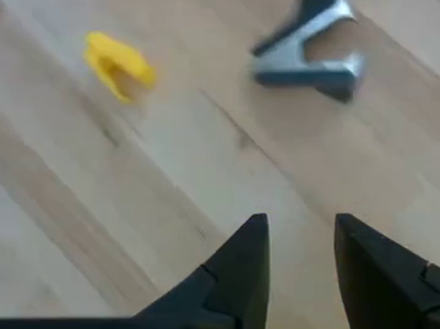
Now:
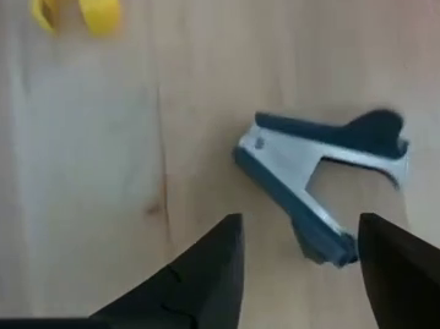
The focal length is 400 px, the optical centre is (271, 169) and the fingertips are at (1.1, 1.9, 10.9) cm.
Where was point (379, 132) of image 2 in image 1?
out of view
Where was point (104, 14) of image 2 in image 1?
[146, 73]
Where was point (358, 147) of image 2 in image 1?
[312, 15]
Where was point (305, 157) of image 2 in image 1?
[292, 48]
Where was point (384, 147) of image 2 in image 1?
[322, 3]
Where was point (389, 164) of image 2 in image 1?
[336, 11]
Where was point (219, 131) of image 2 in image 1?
[242, 77]
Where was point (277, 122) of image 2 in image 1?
[264, 45]
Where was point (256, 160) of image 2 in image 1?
[269, 73]
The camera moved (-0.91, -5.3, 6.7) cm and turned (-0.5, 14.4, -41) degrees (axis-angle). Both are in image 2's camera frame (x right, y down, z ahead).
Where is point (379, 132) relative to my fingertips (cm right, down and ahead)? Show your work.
Match in image 1: out of view, so can't triangulate
Depth ≈ 13.0 cm
Right of the camera = (x − centre x) × depth ÷ focal length = (379 − 271) × 13.0 ÷ 400 = 3.5 cm
Down from the camera = (y − centre y) × depth ÷ focal length = (132 − 169) × 13.0 ÷ 400 = -1.2 cm
Offset = (right, down, depth) − fingertips = (3.5, -1.2, 13.0) − (1.1, 1.9, 10.9) = (2.4, -3.1, 2.1) cm
Would the fingertips close on that exact spot? no
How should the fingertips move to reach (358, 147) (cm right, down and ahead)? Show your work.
Match in image 1: (312, 15)
Lens distortion: small
Corrected for the turn = (312, 15) rotated by (0.5, -14.4, 41) degrees = (310, 45)
Parallax in y = 45 − 147 = -102 px
Pixels from centre = 45 − 169 = -124 px
Depth = (focal length × move down − pixels from centre × move ahead) ÷ parallax = (400 × (-5.3) − (-124) × 6.7) ÷ (-102) = (-2120 − (-830.8)) ÷ (-102) = -1289.2 ÷ (-102) = 12.6 cm
Right of the camera = (x − centre x) × depth ÷ focal length = (358 − 271) × 12.6 ÷ 400 = 2.7 cm
Down from the camera = (y − centre y) × depth ÷ focal length = (147 − 169) × 12.6 ÷ 400 = -0.7 cm
Offset = (right, down, depth) − fingertips = (2.7, -0.7, 12.6) − (1.1, 1.9, 10.9) = (1.6, -2.6, 1.7) cm
Would the fingertips close on that exact spot? no
